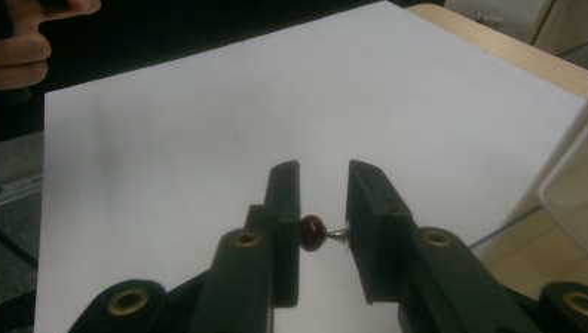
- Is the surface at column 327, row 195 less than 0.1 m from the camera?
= No
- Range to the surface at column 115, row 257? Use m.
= 0.234
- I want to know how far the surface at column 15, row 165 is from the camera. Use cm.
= 129.9
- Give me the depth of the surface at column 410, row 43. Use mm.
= 419
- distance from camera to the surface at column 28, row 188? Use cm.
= 120.9
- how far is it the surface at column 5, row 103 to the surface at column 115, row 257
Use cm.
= 13.4
